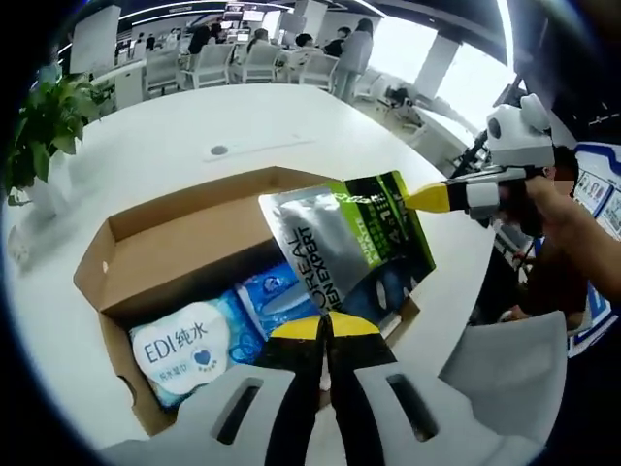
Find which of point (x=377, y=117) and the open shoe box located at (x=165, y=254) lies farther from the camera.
point (x=377, y=117)
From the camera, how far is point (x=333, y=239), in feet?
0.5 feet
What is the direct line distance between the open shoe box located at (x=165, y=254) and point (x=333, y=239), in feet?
0.7 feet
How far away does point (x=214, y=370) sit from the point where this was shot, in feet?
0.4 feet
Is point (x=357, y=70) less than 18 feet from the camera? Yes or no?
yes
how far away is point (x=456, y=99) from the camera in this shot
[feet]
10.2 feet
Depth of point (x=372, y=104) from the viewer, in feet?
11.4 feet
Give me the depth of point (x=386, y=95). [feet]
11.8 feet
